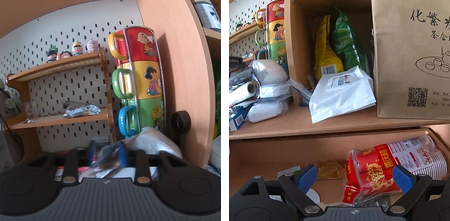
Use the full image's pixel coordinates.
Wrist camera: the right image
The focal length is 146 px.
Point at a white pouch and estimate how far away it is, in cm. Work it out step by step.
Pixel: (342, 93)
Edge pixels: (309, 101), (373, 83)
Span in pixels = √((373 − 309)² + (101 − 83)²) = 66 px
True span ≈ 10.0 cm
Depth = focal length × true span ÷ span in pixels = 146 × 10.0 ÷ 66 = 22.1 cm
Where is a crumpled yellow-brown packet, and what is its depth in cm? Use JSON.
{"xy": [330, 169], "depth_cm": 40.0}
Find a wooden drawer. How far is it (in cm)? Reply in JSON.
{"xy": [257, 163], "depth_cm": 42.8}
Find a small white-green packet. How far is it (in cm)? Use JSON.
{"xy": [290, 169], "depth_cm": 40.4}
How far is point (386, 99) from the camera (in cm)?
21.1
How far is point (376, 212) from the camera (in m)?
0.054
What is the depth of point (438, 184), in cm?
7.5
